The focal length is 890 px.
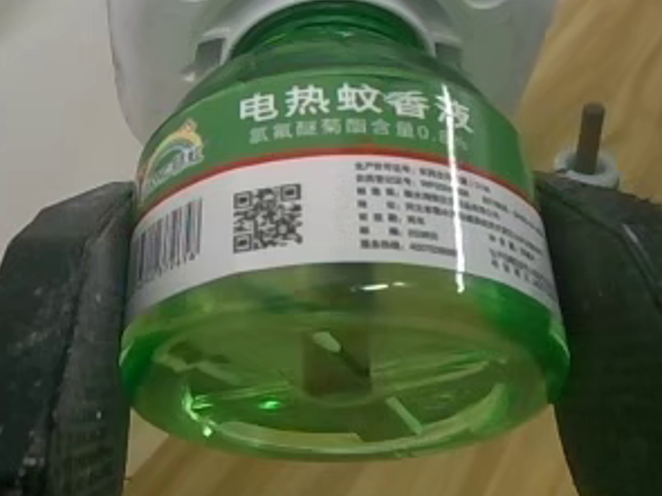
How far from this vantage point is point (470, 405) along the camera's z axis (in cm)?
8.4

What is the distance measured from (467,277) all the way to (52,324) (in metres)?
0.032

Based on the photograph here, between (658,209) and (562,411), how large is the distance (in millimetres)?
21

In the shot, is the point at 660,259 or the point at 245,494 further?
the point at 245,494

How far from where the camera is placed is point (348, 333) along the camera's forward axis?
0.071 metres

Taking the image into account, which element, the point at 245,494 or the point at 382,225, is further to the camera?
the point at 245,494

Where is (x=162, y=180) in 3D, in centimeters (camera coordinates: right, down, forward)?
(-1.5, -0.6, 8.0)

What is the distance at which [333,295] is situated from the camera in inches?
2.69

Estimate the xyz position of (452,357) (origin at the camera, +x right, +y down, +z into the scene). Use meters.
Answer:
(0.010, 0.009, 0.076)

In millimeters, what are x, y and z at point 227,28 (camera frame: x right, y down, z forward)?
(-11, -24, 96)

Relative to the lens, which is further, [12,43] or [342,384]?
[12,43]

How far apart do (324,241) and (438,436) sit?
2.9 centimetres

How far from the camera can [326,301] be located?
0.225 feet

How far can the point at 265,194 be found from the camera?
7.2 centimetres

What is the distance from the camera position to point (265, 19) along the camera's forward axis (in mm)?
92

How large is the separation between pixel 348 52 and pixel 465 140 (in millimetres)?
13

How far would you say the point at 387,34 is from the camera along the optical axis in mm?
94

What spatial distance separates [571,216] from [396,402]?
0.076ft

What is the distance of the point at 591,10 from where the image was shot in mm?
541

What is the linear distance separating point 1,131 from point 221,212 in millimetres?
236

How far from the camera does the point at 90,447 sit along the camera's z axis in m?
0.069
